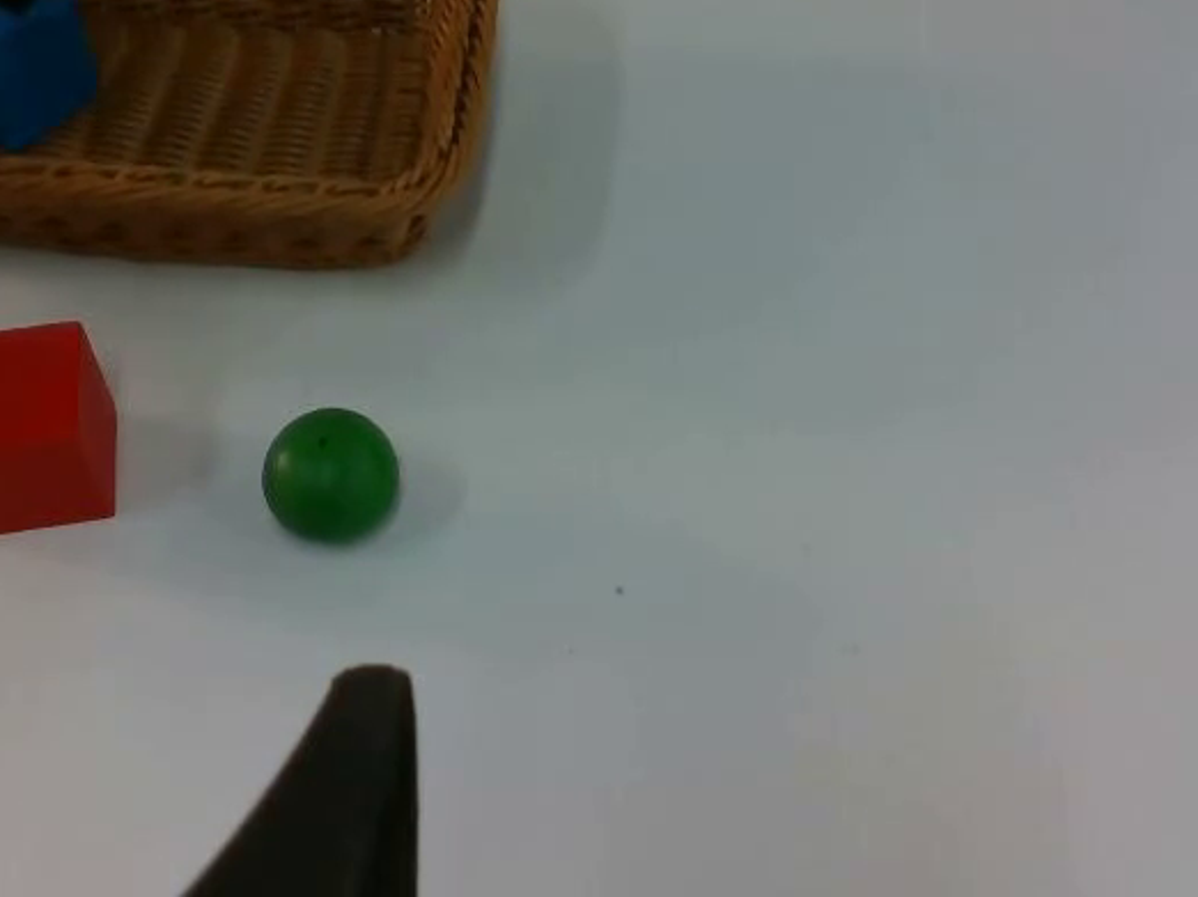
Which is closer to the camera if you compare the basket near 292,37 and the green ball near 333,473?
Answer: the green ball
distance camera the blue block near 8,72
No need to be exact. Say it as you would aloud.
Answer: twenty-one inches
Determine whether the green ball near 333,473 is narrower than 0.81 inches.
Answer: no
